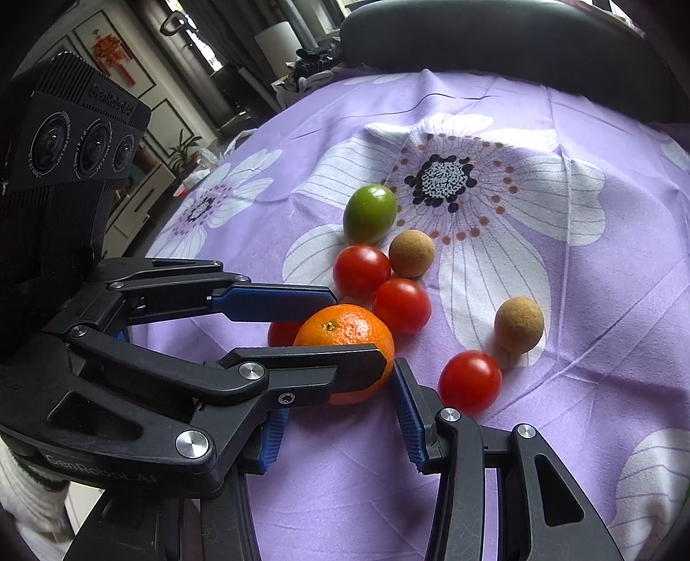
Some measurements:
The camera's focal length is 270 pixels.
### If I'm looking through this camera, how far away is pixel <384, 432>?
107 millimetres

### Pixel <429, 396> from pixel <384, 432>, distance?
33 millimetres

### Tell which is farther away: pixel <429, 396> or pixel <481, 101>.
pixel <481, 101>

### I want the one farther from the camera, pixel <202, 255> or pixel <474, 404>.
pixel <202, 255>

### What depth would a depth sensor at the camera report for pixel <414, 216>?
170 millimetres

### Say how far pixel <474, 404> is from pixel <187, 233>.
345 millimetres

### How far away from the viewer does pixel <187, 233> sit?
292 millimetres

